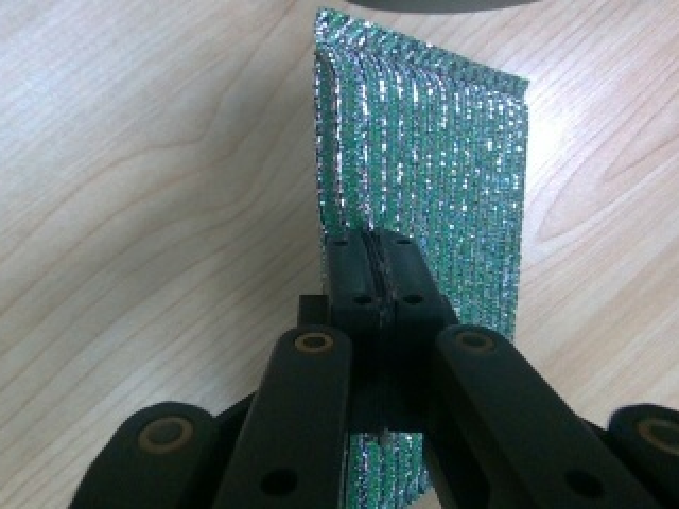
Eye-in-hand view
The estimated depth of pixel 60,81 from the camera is 0.148 m.
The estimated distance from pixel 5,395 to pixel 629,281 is 0.256 m.
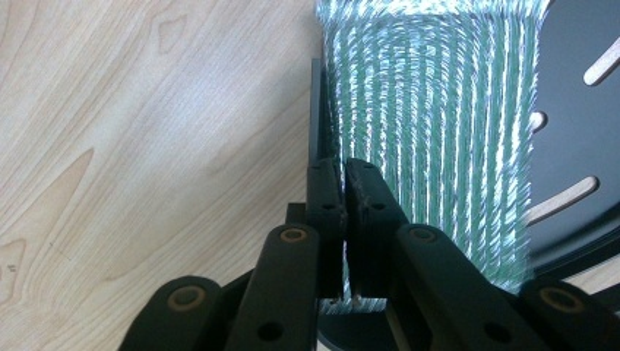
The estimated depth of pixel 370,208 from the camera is 0.081 m.
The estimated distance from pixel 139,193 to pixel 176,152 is 0.032 m.
